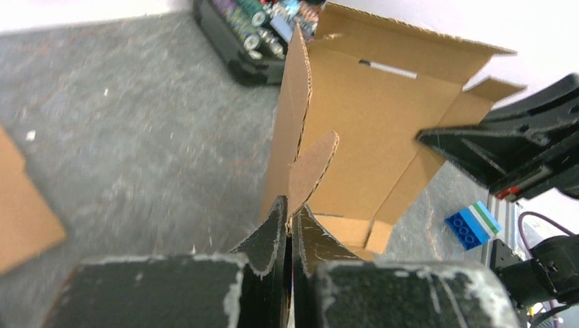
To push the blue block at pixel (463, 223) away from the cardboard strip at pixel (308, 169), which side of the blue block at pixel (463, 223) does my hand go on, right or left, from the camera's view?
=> left
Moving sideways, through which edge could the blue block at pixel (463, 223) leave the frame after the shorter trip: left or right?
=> right
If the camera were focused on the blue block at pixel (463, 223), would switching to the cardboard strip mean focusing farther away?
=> no
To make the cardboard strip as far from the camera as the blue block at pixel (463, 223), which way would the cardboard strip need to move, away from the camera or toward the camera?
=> away from the camera
